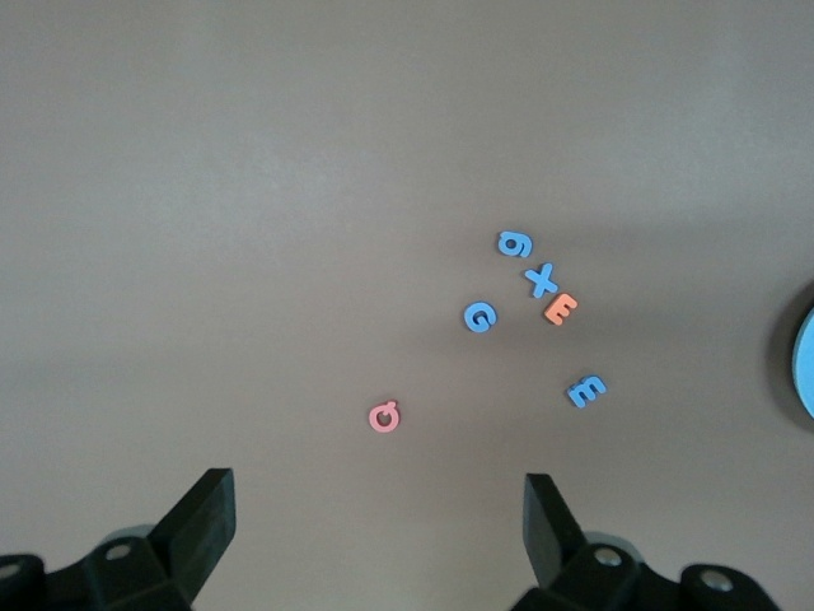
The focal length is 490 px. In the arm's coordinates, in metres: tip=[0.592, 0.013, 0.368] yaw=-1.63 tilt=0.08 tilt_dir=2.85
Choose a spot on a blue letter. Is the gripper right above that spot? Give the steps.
Blue letter: pixel (478, 317)
Where the gripper would land: (407, 312)
Gap right in the image ~ 0.076 m
Gap up in the image ~ -0.005 m
Image right, in the arm's axes = (cos(yaw), sin(yaw)) = (cos(-1.63), sin(-1.63)) = (-0.059, -0.998)
Image up, in the arm's axes = (-sin(yaw), cos(yaw)) = (0.998, -0.059)
Move = gap right * image right + gap up * image up = 0.076 * (-0.059, -0.998) + (-0.005) * (0.998, -0.059) = (-0.009, -0.076) m
Target = tip + move = (0.592, 0.013) + (-0.009, -0.076) = (0.583, -0.063) m
Distance to move = sqrt((-0.009)**2 + (-0.076)**2) = 0.077 m
Lined up (within 0.02 m)? 0.077 >= 0.02, so no
